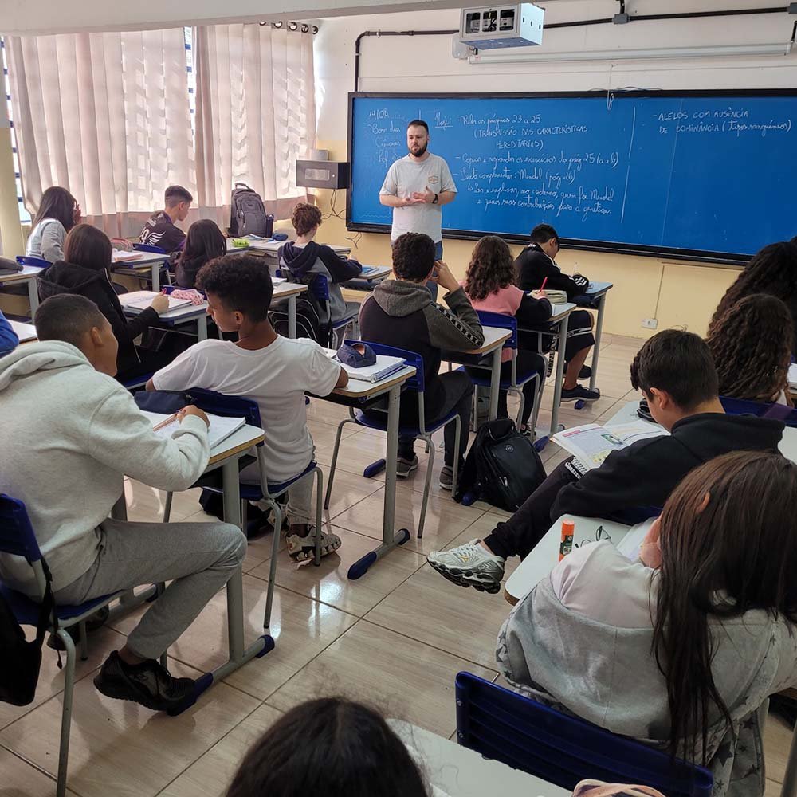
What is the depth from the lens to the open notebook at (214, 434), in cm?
214.6
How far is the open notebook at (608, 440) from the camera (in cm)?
209.2
